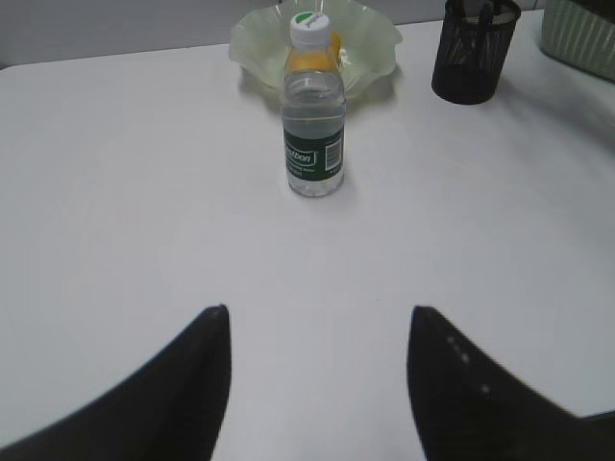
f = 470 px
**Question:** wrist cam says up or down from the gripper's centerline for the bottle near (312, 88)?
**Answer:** Up.

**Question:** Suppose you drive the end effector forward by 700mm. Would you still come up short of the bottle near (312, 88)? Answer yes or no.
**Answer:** No.

